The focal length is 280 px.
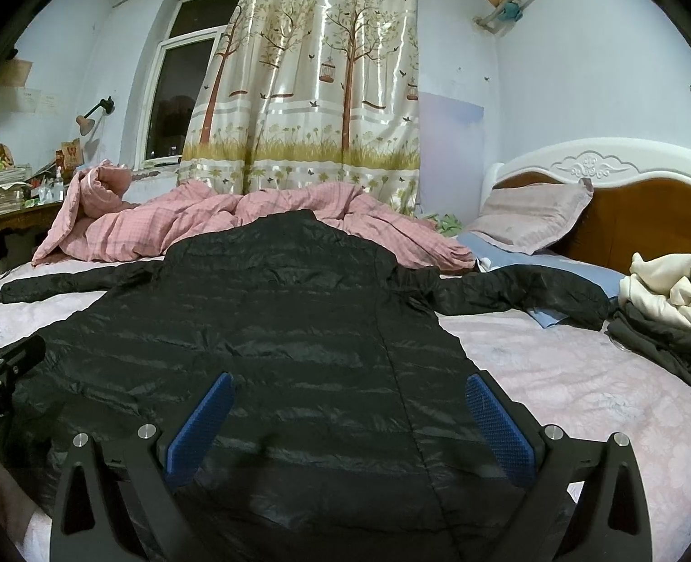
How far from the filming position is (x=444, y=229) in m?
1.335

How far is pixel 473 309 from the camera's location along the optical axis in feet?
1.501

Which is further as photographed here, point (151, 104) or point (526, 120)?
point (151, 104)

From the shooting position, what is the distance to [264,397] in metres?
0.199

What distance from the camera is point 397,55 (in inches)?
42.78

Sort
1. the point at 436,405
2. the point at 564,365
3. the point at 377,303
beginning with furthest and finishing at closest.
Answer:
the point at 377,303
the point at 564,365
the point at 436,405

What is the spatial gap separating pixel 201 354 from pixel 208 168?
118.5cm

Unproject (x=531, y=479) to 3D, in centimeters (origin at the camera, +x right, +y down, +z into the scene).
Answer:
(5.1, 5.4, 4.9)

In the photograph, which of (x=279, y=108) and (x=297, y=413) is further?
(x=279, y=108)

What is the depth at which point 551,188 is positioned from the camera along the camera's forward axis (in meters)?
0.746

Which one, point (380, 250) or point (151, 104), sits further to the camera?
point (151, 104)

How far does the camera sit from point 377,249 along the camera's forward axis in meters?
0.608

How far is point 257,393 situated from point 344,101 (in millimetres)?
1368

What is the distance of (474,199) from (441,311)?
47.66 inches

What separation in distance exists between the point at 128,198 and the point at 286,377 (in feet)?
5.605

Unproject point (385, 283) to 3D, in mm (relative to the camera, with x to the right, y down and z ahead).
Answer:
(76, 4, 531)

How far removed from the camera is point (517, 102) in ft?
3.390

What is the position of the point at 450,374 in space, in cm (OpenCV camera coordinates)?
(10.2, 9.1, 24.8)

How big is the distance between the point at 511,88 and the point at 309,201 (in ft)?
4.379

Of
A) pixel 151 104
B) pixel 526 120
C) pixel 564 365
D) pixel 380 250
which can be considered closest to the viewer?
pixel 564 365

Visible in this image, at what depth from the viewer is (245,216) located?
77.1cm

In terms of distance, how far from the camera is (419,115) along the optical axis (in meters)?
1.250

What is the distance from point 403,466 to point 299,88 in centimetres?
142.3
